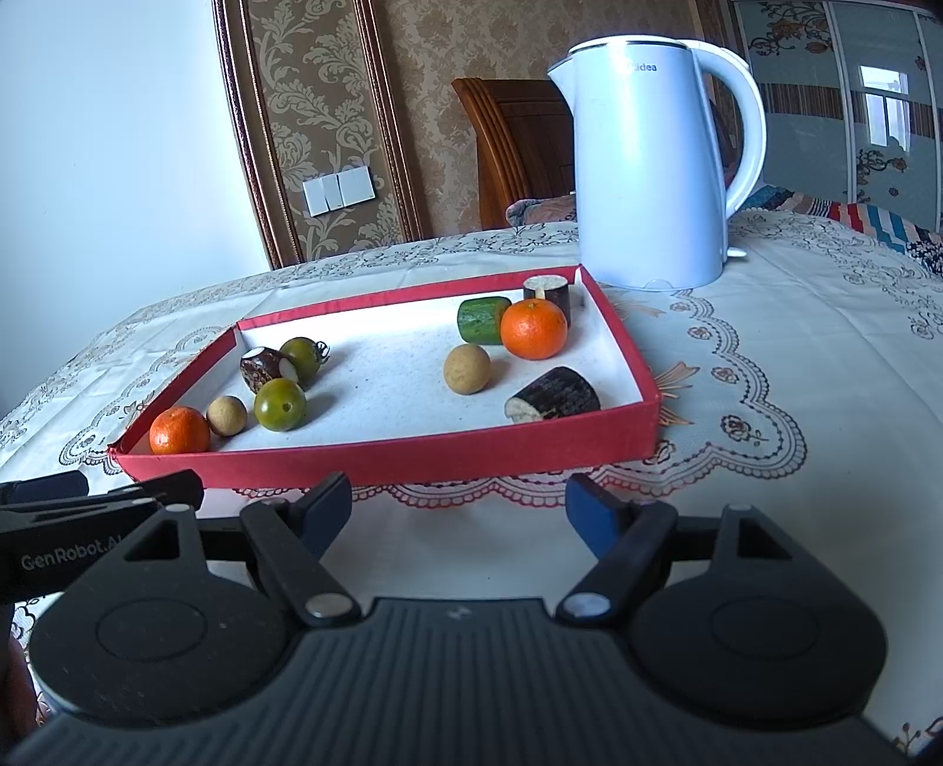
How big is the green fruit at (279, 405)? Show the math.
Actual size ≈ 3.4 cm
Edges: (279, 377), (279, 431)
Size in the image = 431 − 377 = 54 px
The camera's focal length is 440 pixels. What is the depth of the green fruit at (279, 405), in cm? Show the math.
Distance = focal length × actual size / size in the image = 440 × 3.4 / 54 = 27.7 cm
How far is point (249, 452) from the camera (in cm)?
20.4
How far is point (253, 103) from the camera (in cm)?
81.1
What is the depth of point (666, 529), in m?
0.075
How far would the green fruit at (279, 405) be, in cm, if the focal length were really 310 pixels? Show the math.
Distance = focal length × actual size / size in the image = 310 × 3.4 / 54 = 19.5 cm
